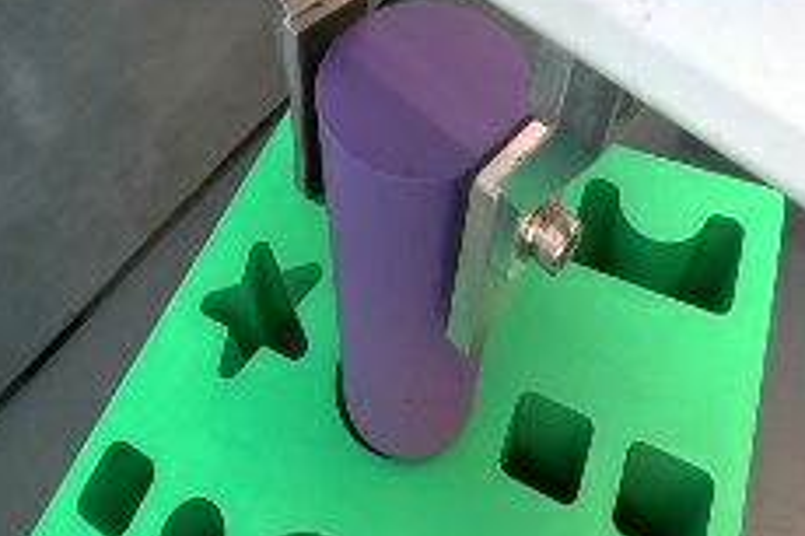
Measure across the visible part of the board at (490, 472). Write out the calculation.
Real size ≈ 23.9 cm
Opposite edges: (103, 419), (744, 507)
Apparent size = √((744 − 103)² + (507 − 419)²) = 647 px
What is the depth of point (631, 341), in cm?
20.5
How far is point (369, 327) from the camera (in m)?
0.15
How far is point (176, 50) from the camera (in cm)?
33.8
